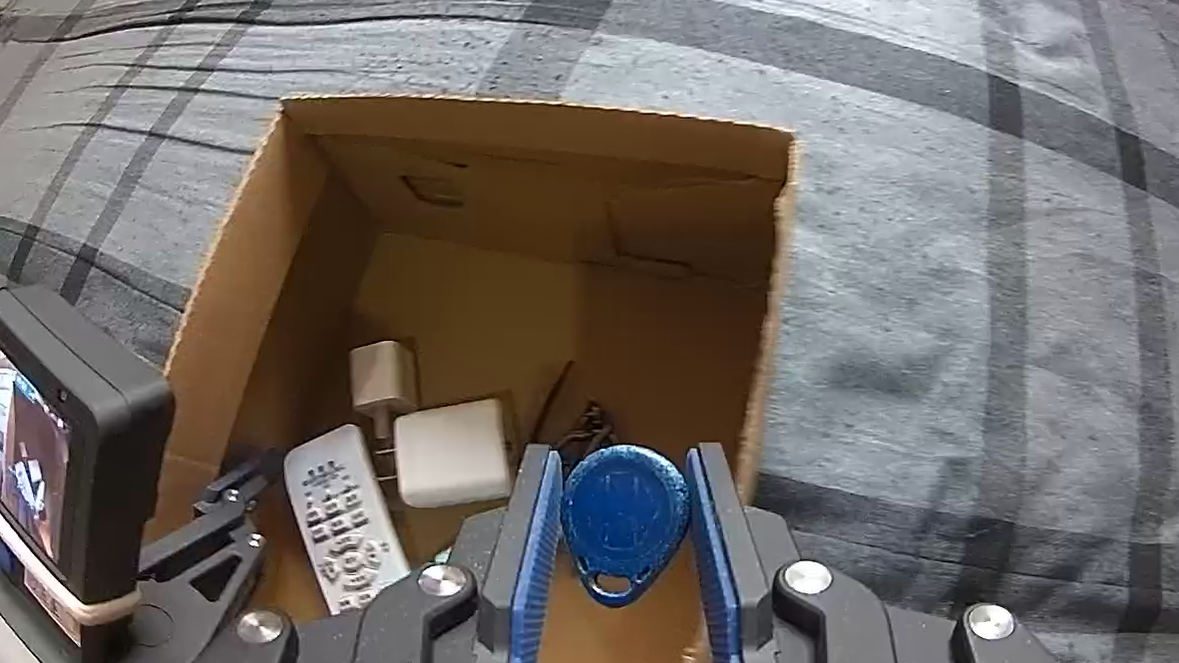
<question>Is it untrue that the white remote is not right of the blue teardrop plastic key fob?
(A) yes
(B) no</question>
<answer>(B) no</answer>
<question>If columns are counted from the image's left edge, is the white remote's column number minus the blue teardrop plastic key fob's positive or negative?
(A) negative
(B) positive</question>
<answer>(A) negative</answer>
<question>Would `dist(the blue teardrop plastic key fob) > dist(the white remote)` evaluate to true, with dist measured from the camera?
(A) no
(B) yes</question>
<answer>(A) no</answer>
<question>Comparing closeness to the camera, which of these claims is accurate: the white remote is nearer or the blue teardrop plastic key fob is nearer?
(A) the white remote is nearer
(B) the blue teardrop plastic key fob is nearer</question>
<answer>(B) the blue teardrop plastic key fob is nearer</answer>
